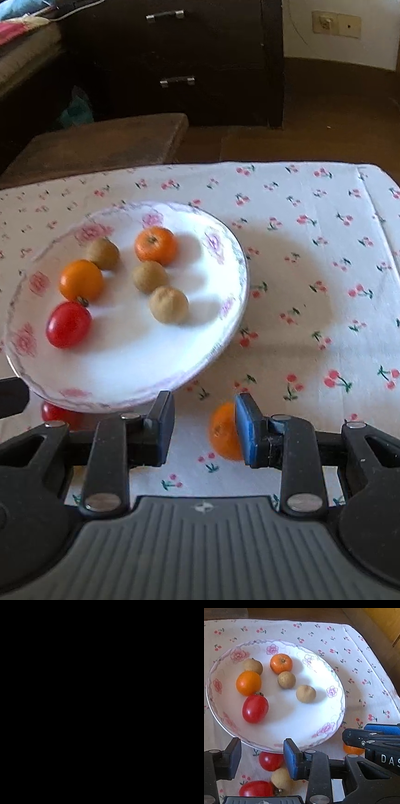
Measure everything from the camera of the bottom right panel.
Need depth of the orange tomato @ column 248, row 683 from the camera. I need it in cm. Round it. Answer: 24 centimeters
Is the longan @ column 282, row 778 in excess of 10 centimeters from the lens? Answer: yes
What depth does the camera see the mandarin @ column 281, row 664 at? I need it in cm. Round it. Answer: 28 centimeters
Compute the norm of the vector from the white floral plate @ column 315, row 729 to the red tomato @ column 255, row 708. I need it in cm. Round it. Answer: 8 centimeters
